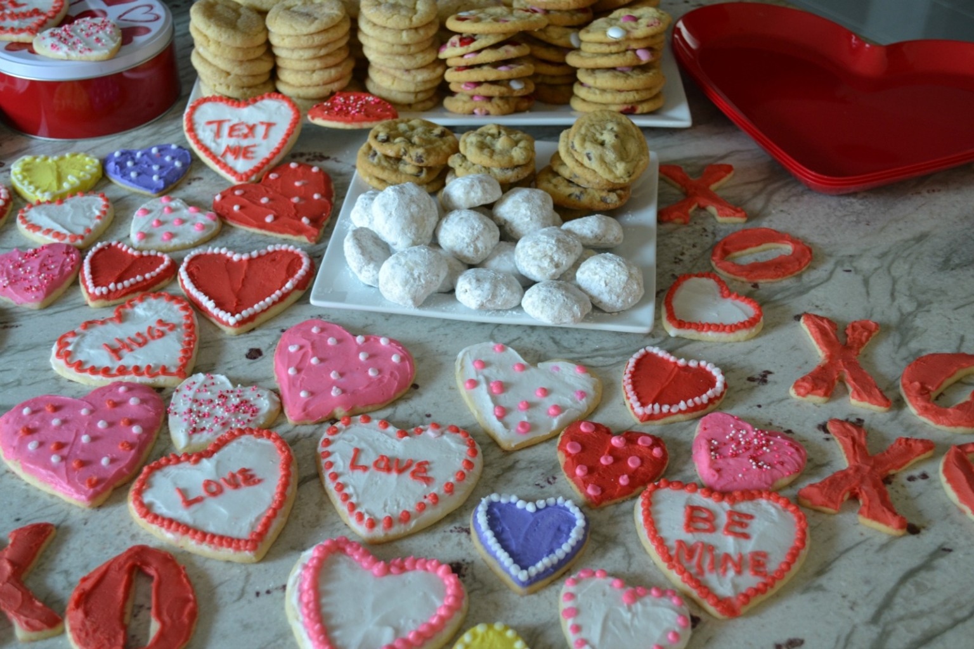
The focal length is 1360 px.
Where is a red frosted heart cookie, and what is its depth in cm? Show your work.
Pixel: (609, 461)
Edges: (558, 457), (665, 466)
Apparent span = sqrt((665 - 558)^2 + (466 - 457)^2) = 107 px
Real span ≈ 5.9 cm
Depth = focal length * real span / apparent span = 1360 * 5.9 / 107 = 75.0 cm
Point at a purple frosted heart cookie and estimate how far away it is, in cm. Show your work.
Pixel: (528, 538)
Edges: (472, 534), (584, 543)
Apparent span = sqrt((584 - 472)^2 + (543 - 534)^2) = 112 px
Real span ≈ 5.8 cm
Depth = focal length * real span / apparent span = 1360 * 5.8 / 112 = 70.4 cm
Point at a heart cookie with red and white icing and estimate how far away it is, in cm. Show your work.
Pixel: (723, 542)
Edges: (637, 521), (801, 563)
Apparent span = sqrt((801 - 637)^2 + (563 - 521)^2) = 169 px
Real span ≈ 8.8 cm
Depth = focal length * real span / apparent span = 1360 * 8.8 / 169 = 70.8 cm
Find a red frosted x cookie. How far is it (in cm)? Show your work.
Pixel: (865, 477)
Edges: (818, 510), (929, 440)
Apparent span = sqrt((929 - 818)^2 + (510 - 440)^2) = 131 px
Real span ≈ 7.1 cm
Depth = focal length * real span / apparent span = 1360 * 7.1 / 131 = 73.7 cm
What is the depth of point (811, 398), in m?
0.784
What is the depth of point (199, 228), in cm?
88.8
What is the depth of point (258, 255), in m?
0.864
